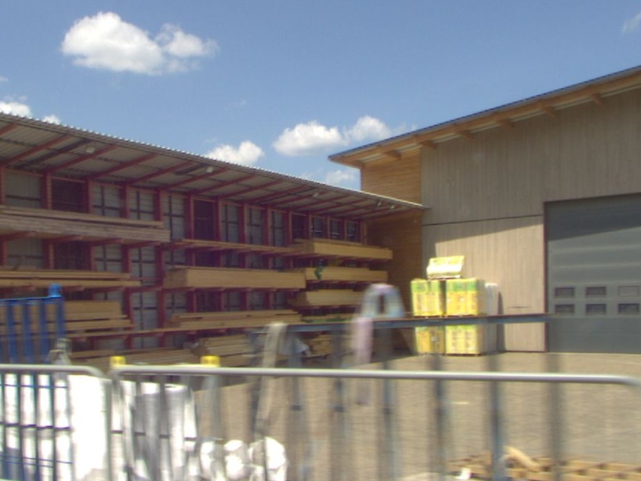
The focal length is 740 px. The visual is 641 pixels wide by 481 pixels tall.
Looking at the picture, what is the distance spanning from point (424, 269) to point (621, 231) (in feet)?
23.8

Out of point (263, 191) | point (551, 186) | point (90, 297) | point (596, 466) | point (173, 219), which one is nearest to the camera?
point (596, 466)

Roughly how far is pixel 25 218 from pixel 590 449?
1212cm

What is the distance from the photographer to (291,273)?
25505 millimetres

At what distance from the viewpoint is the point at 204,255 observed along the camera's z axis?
2365 centimetres

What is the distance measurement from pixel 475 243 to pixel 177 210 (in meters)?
13.5

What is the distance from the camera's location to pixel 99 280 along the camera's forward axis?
17.8 meters

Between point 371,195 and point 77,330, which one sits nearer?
point 77,330

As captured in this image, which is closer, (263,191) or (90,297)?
(90,297)

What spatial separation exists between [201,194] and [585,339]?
15644mm

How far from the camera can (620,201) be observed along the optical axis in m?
29.0

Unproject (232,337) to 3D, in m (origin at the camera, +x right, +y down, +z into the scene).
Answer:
(-2.82, 2.94, 23.11)

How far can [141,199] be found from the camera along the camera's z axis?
2123 cm

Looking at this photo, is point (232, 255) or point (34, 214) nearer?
point (34, 214)

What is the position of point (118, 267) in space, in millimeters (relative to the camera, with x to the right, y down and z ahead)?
(-5694, 703, 20226)

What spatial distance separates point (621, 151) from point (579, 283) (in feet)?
15.3

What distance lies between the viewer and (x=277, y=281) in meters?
24.7

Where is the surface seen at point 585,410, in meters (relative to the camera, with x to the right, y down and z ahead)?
(4.90, 3.12, 14.75)

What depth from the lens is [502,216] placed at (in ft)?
100

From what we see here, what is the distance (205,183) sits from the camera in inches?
873

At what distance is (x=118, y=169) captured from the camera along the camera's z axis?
18.7 metres

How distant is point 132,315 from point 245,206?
21.5 feet

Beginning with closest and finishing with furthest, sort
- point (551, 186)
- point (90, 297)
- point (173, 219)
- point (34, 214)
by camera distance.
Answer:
point (34, 214)
point (90, 297)
point (173, 219)
point (551, 186)
